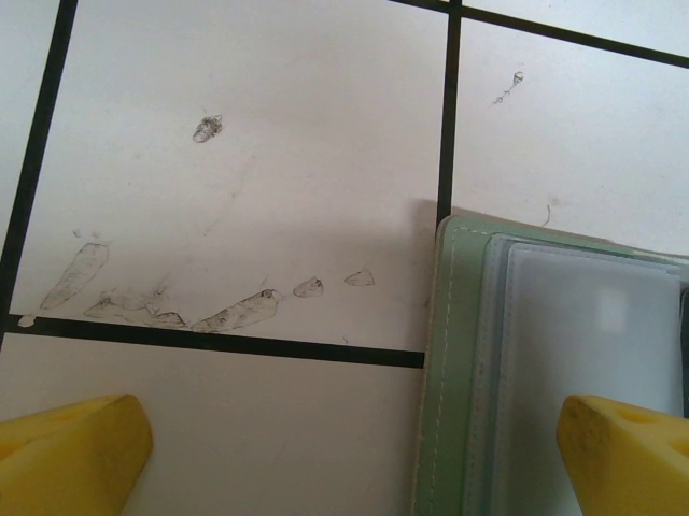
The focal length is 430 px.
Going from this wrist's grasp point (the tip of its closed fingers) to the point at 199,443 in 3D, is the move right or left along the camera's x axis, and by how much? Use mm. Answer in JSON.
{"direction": "left", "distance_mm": 33}

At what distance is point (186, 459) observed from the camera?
94mm

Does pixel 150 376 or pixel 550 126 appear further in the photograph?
pixel 550 126

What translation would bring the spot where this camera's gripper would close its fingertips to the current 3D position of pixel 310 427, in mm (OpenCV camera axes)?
(-9, 5, 6)

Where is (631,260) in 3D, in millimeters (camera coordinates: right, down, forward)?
(76, 0, 112)

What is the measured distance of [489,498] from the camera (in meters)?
0.10

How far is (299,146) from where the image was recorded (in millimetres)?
109

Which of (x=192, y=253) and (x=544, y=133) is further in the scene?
(x=544, y=133)

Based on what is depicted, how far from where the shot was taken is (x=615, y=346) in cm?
10.6

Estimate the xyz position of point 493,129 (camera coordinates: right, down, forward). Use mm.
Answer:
(42, -37, 119)

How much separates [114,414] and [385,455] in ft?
0.20

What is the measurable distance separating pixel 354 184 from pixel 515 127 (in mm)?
51

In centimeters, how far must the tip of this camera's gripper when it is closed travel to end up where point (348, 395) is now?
0.8

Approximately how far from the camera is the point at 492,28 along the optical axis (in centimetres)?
12.4

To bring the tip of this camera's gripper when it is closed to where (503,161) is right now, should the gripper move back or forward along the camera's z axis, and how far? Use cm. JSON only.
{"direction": "forward", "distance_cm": 2.5}

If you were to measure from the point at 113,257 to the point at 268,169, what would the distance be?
0.04m

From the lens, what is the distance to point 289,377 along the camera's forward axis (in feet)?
0.33

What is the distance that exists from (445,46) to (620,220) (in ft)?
0.23

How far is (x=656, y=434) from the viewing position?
72 mm

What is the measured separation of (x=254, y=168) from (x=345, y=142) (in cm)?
2.4

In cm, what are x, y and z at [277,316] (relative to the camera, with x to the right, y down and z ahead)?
(-1.6, 1.3, 10.2)

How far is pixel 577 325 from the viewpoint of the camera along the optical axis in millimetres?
105

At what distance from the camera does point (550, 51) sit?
0.13m

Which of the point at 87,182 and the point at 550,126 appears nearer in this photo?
the point at 87,182

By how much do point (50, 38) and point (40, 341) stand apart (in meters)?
0.07
